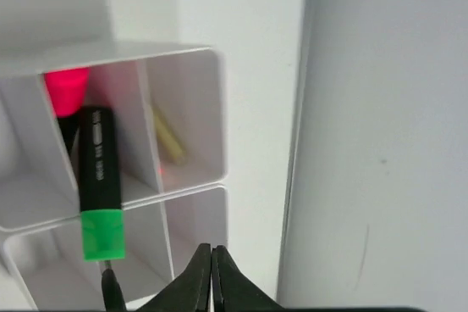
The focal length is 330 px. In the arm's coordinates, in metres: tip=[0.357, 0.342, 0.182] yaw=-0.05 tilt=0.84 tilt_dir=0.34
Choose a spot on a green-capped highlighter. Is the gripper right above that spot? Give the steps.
Green-capped highlighter: pixel (102, 225)
Going straight down, the gripper lands at: (85, 168)
Error right in the picture ≈ -0.008 m (measured in the arm's xy plane; from this camera angle, the point appears right of the landing spot)
Error up in the picture ≈ -0.029 m
Picture right, in the arm's axes = (cos(yaw), sin(yaw)) = (cos(-0.05), sin(-0.05)) = (0.999, -0.050)
Picture up, in the arm's axes = (-sin(yaw), cos(yaw)) = (0.050, 0.999)
Move = error right * picture right + error up * picture up = -0.008 * (0.999, -0.050) + (-0.029) * (0.050, 0.999) = (-0.009, -0.029) m
New position = tip + move = (0.357, 0.342) + (-0.009, -0.029) = (0.348, 0.313) m
Length of the move = sqrt((-0.009)^2 + (-0.029)^2) = 0.030 m
Lined up (within 0.02 m)? 0.030 >= 0.02, so no
